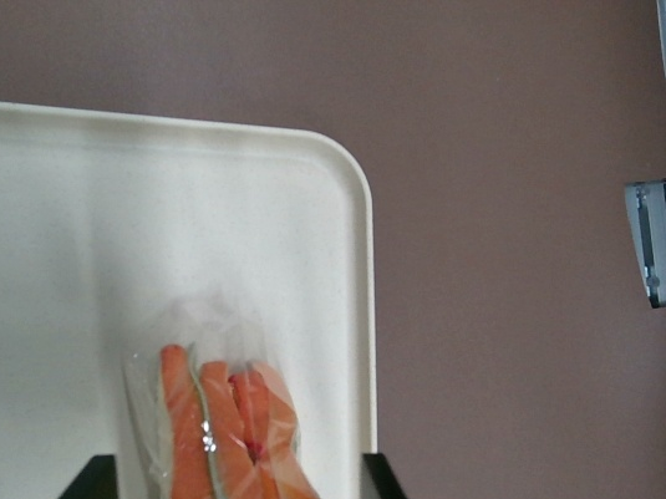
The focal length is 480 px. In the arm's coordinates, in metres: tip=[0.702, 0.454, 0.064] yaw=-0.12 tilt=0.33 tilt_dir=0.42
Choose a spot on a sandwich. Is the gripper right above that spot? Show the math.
Sandwich: at (237, 480)
Spot straight below the gripper: (234, 453)
Error right in the picture ≈ -0.001 m
Error up in the picture ≈ -0.008 m
Picture right, in the arm's axes = (cos(yaw), sin(yaw)) = (cos(-0.12), sin(-0.12)) = (0.993, -0.120)
Picture up, in the arm's axes = (-sin(yaw), cos(yaw)) = (0.120, 0.993)
Move = error right × picture right + error up × picture up = -0.001 × (0.993, -0.120) + (-0.008) × (0.120, 0.993) = (-0.002, -0.008) m
Target = tip + move = (0.702, 0.454) + (-0.002, -0.008) = (0.700, 0.446) m
Length of the move = √((-0.002)² + (-0.008)²) = 0.008 m
Lined up (within 0.02 m)? 0.008 < 0.02, so yes
